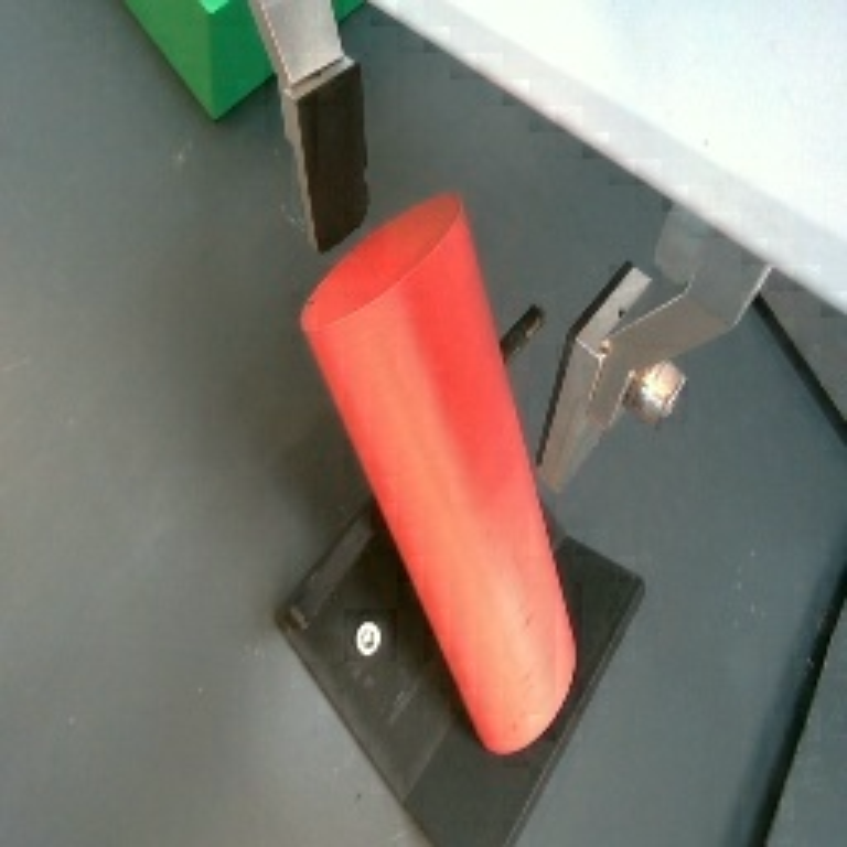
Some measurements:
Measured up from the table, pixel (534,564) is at sixty-seven millimetres.
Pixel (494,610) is sixty-five millimetres above the table.
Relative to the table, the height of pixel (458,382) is one hundred six millimetres.
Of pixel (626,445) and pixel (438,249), pixel (626,445) is lower.
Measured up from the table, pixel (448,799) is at eighteen millimetres.
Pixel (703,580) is zero millimetres above the table.
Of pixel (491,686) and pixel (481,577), pixel (491,686) is lower.
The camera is two hundred twenty-seven millimetres above the table.
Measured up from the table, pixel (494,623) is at sixty-two millimetres.
